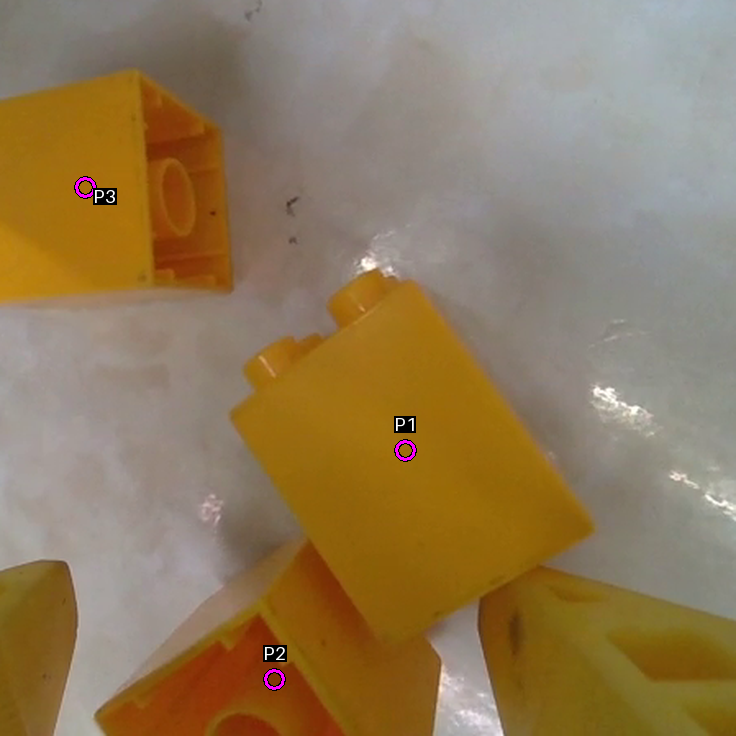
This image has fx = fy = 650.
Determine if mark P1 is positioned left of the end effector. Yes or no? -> no
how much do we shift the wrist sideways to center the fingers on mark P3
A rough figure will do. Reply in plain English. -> The lateral offset of mark P3 from the gripper fingertips is 3 centimetres left.
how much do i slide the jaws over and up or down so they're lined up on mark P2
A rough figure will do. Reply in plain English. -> Lining the jaws up with mark P2 requires a translation of 0 centimetres left and 1 centimetre down.
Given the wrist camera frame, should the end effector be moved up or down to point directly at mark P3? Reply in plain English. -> Per the wrist feed, pointing the jaws at mark P3 needs a move up.
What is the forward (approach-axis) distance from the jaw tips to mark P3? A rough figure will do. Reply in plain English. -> The approach-axis offset between the TCP and mark P3 is 3 centimetres.
